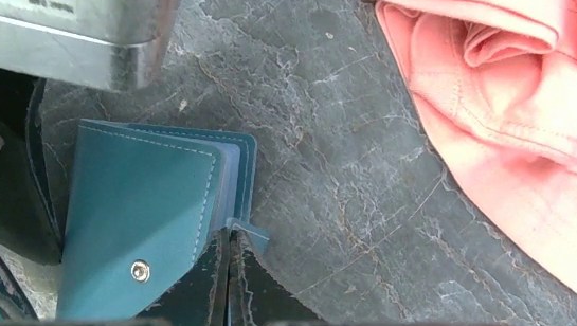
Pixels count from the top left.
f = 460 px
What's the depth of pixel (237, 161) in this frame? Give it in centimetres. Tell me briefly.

Somewhere near 18.5 centimeters.

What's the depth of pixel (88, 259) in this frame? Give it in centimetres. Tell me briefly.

Somewhere near 17.6 centimeters.

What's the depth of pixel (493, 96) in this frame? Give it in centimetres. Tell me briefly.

Somewhere near 21.7 centimeters.

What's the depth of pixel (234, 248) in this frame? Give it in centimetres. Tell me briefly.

Somewhere near 12.1 centimeters.

